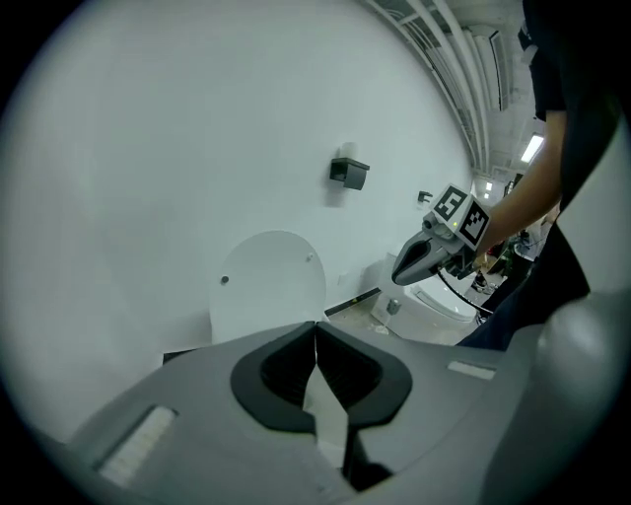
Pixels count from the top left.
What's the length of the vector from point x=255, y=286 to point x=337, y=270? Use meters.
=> roughly 0.712 meters
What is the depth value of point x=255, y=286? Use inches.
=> 14.8 inches from the camera.
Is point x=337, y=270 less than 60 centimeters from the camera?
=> no
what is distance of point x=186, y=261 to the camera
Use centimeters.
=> Maybe 51.1 centimeters.
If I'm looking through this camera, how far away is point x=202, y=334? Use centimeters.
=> Somewhere near 65.3 centimeters.
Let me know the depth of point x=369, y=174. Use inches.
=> 33.0 inches from the camera.
